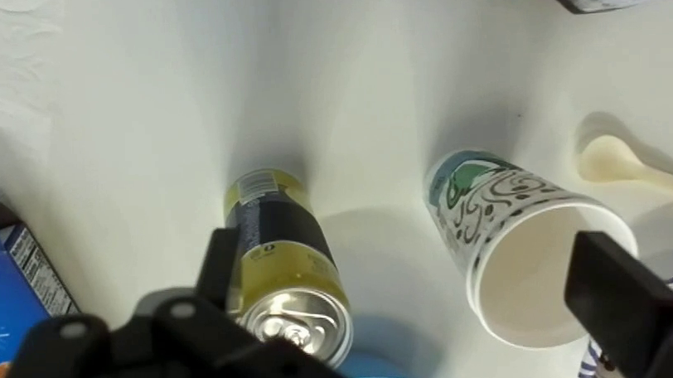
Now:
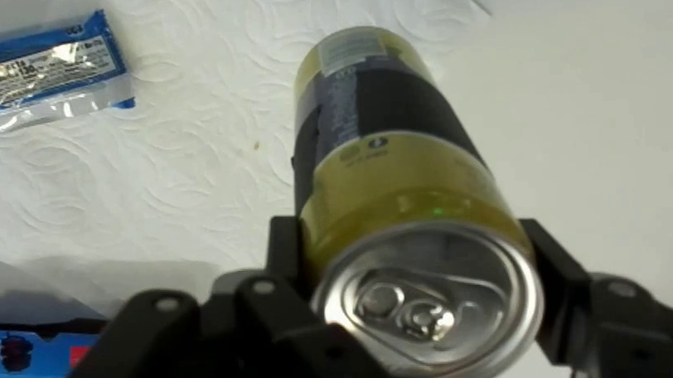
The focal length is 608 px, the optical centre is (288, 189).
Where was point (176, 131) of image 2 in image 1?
out of view
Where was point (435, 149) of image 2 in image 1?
moved
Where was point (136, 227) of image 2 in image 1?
out of view
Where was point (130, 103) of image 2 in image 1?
out of view
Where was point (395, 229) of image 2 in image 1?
moved
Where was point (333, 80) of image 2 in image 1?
moved
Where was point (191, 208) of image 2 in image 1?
out of view
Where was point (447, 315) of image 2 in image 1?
moved
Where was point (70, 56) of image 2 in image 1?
out of view
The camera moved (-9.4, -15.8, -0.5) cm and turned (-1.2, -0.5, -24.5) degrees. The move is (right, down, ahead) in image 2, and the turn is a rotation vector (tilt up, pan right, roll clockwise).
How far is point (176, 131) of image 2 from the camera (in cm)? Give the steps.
Same point in image 1: out of view, so can't triangulate
Depth by eye ≈ 33.2 cm
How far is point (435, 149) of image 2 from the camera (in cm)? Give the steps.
Same point in image 1: it moved, so can't triangulate
Depth by eye ≈ 15.3 cm
